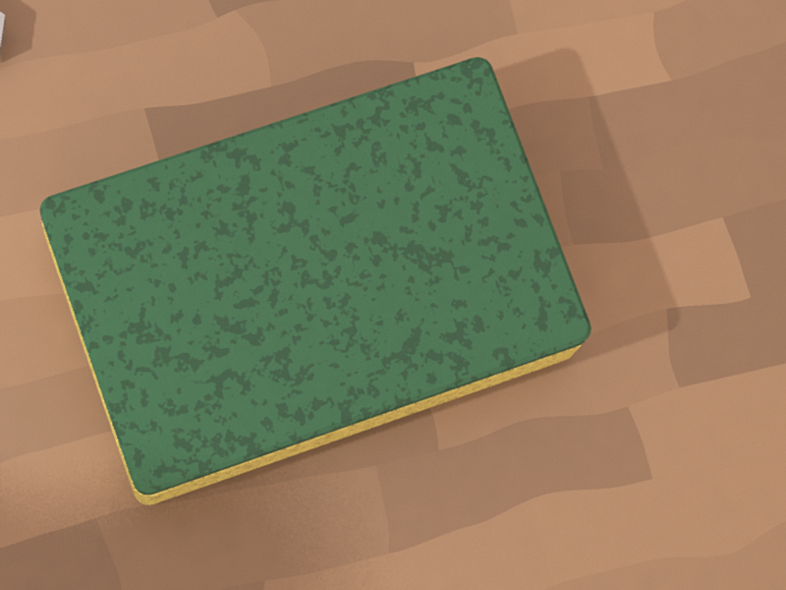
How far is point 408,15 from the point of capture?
58.8cm

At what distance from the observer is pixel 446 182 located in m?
0.554

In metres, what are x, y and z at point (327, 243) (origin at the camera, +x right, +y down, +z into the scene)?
(-0.015, -0.012, 0.548)

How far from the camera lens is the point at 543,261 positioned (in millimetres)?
552

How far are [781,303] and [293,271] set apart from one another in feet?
0.401

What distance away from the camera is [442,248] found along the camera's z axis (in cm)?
55.1

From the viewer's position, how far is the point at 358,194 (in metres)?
0.551

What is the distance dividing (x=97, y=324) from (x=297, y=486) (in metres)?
0.062

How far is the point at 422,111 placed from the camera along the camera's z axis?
557 mm

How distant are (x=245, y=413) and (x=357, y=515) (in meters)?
0.042

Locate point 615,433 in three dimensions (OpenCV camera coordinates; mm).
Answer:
(53, 33, 572)

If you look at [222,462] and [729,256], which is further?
[729,256]

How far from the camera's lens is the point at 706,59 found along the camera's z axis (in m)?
0.593

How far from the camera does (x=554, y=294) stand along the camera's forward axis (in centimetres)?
55.1

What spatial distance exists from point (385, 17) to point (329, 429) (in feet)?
0.359

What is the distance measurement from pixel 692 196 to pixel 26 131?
0.162 metres

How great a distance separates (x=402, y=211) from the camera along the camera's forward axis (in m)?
0.551

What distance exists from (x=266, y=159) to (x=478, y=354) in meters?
0.066

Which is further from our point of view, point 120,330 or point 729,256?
point 729,256

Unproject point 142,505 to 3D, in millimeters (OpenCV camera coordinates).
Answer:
(-58, 49, 558)
